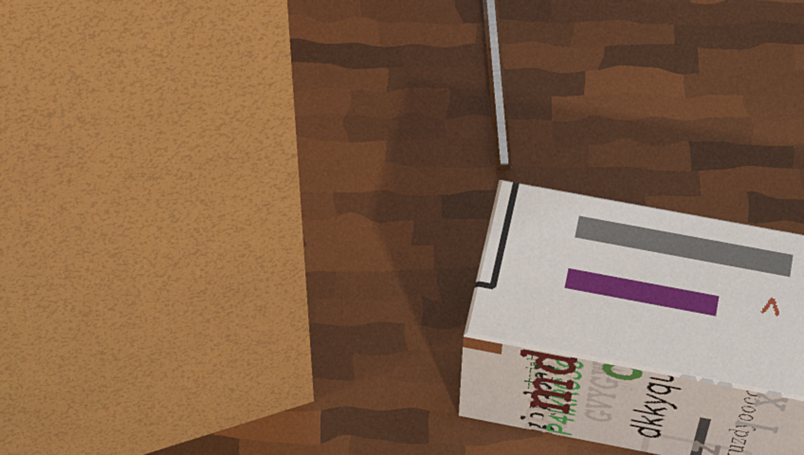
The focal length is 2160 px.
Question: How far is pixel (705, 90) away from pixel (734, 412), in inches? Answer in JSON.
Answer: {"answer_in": 4.6}

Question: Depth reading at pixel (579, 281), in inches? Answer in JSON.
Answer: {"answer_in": 19.8}

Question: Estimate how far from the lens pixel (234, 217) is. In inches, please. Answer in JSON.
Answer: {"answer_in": 17.8}

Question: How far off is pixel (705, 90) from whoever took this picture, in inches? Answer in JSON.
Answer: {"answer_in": 22.9}

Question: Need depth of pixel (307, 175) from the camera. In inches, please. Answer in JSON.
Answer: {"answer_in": 22.4}

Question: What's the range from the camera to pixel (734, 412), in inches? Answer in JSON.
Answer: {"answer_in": 19.6}

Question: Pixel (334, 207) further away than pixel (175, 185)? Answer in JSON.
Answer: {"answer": true}

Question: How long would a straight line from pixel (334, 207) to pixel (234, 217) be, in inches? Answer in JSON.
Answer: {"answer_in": 4.4}

